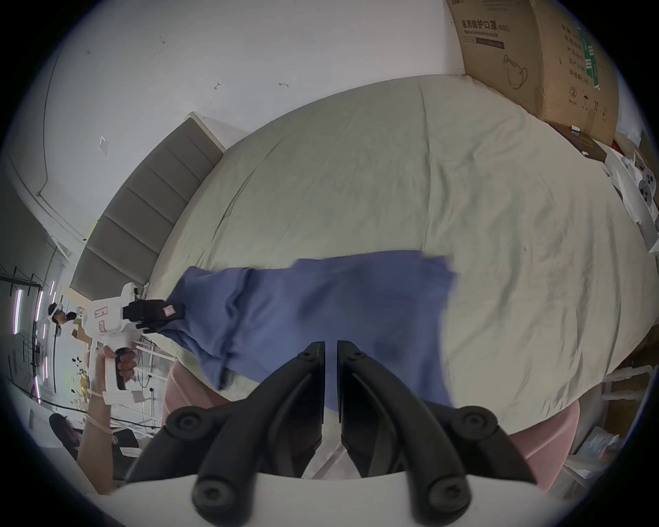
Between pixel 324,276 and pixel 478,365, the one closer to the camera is pixel 478,365.
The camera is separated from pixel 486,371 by 0.129 m.
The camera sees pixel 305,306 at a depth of 0.232 m.
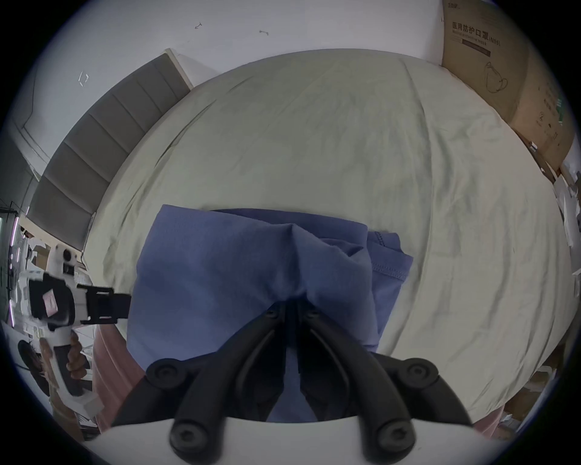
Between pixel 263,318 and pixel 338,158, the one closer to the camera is pixel 263,318.
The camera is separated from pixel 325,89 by 0.248 m.
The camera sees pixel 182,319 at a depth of 0.112 m.
